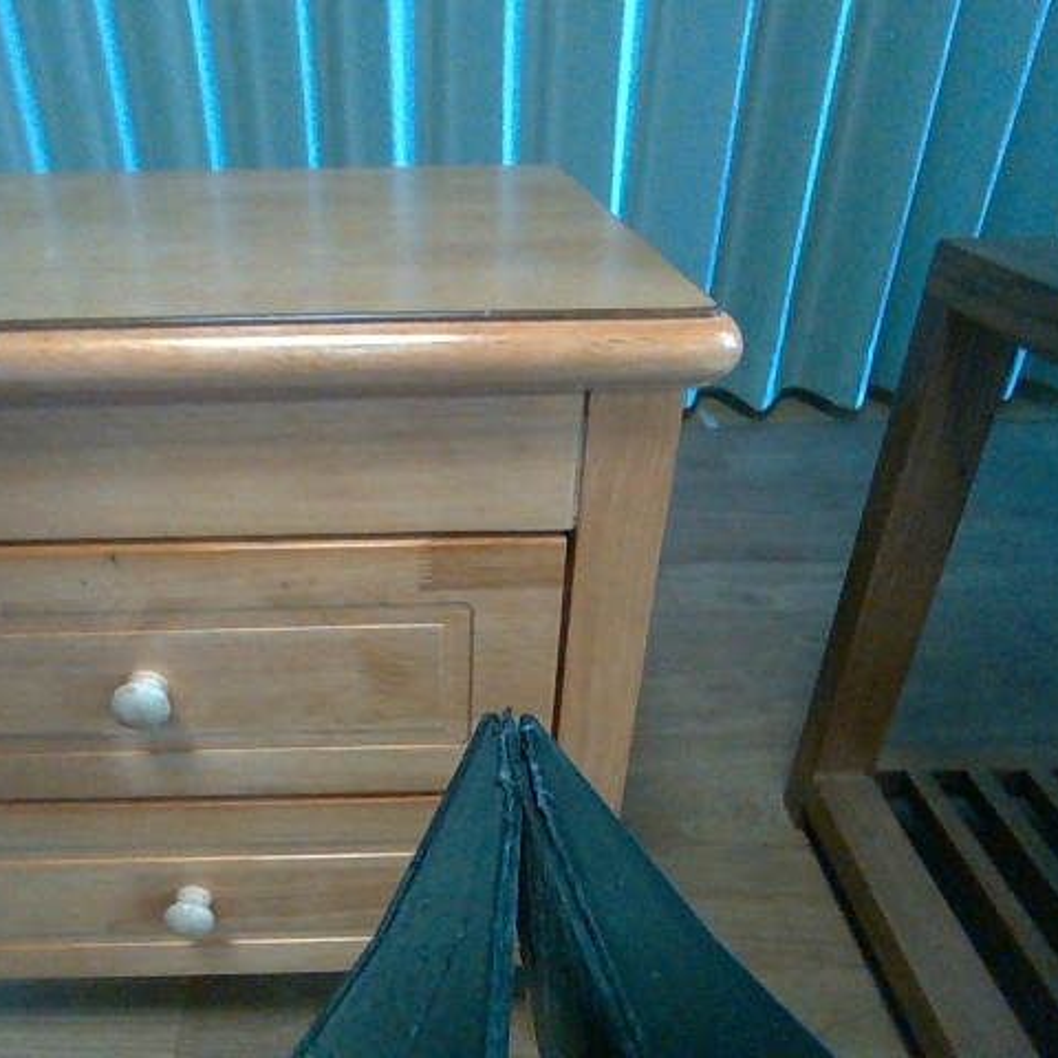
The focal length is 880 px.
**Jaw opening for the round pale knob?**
roughly 25 mm

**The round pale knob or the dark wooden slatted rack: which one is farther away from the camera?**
the dark wooden slatted rack

